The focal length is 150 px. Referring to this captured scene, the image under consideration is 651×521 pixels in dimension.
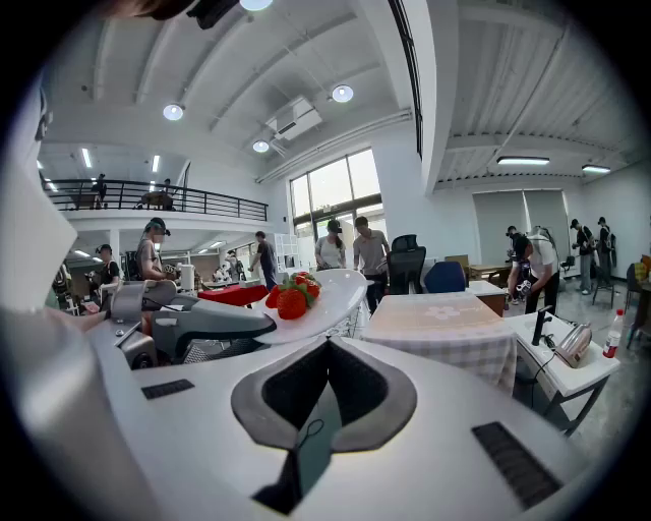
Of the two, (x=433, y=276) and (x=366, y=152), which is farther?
(x=366, y=152)

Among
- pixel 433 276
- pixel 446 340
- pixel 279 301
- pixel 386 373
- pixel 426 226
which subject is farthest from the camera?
pixel 426 226

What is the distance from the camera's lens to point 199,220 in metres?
3.70

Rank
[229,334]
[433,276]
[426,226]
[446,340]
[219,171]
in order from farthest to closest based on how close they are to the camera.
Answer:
[219,171]
[426,226]
[433,276]
[446,340]
[229,334]

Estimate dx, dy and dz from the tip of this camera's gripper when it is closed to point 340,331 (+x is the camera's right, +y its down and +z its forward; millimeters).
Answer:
(91, 426, 883)

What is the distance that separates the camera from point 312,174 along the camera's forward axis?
5.29 meters

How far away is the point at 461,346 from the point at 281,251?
4314 mm

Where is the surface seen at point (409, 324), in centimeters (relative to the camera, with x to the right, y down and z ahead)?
(36.0, 27.9, 60.4)

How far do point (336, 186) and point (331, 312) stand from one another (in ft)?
17.72

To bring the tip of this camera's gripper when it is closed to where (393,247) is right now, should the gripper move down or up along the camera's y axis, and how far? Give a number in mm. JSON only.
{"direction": "up", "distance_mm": 188}

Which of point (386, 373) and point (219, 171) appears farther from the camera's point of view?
point (219, 171)

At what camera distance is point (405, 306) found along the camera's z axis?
81.1cm

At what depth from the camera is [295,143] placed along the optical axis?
4725 millimetres

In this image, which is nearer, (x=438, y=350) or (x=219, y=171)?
(x=438, y=350)

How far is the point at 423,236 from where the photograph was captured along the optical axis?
3.46 meters

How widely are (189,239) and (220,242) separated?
120.6 cm

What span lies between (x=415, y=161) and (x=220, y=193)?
236.75 inches

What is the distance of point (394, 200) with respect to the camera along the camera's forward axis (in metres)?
3.75

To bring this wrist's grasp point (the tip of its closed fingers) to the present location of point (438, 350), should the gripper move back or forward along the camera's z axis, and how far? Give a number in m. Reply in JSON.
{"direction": "forward", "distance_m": 0.314}

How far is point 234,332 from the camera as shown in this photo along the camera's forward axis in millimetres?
102

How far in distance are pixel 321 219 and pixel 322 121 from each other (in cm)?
329.3

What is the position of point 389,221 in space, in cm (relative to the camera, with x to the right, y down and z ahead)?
(163.1, -105.9, 386.5)

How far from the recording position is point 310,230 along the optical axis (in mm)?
5377

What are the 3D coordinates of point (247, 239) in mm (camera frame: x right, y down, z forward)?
(-3146, -838, 5589)

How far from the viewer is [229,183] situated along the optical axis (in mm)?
4497

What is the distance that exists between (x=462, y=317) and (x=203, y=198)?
600.0 centimetres

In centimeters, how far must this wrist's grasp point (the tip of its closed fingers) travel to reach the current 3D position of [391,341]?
52.8
